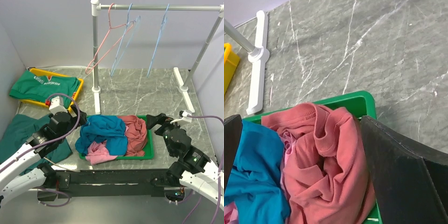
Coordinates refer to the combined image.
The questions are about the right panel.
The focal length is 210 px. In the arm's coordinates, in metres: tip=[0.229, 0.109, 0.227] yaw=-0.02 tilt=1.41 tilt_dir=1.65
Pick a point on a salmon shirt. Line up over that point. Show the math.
Salmon shirt: at (318, 165)
Spot straight below the gripper: (382, 169)
Offset right in the picture ≈ -0.067 m
Offset up in the picture ≈ 0.000 m
Picture right, in the arm's axes = (cos(yaw), sin(yaw)) = (cos(-0.02), sin(-0.02)) = (1.000, -0.020)
Picture up, in the arm's axes = (-sin(yaw), cos(yaw)) = (0.020, 1.000)
Move = offset right · picture right + offset up · picture up = -0.067 · (1.000, -0.020) + 0.000 · (0.020, 1.000) = (-0.067, 0.001) m
Target = tip + move = (0.229, 0.109) + (-0.067, 0.001) = (0.162, 0.110) m
Distance to move = √((-0.067)² + 0.001²) = 0.067 m
Lined up before the move (within 0.02 m)? 0.067 ≥ 0.02, so no
